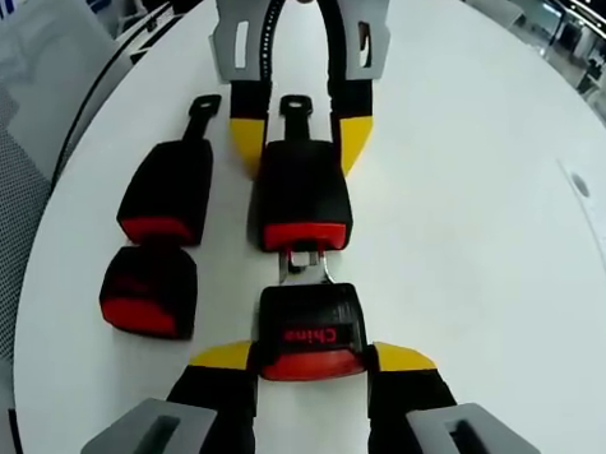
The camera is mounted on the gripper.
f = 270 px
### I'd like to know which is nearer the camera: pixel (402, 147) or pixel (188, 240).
Pixel (188, 240), it seems.

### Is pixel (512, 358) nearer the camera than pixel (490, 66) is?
yes

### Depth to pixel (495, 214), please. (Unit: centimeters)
It's roughly 19.1 cm from the lens.

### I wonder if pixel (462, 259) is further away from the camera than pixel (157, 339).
yes

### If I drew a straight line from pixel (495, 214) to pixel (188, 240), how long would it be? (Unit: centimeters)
About 23.7 cm apart.

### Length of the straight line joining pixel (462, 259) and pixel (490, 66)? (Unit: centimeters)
Just about 46.7 cm.

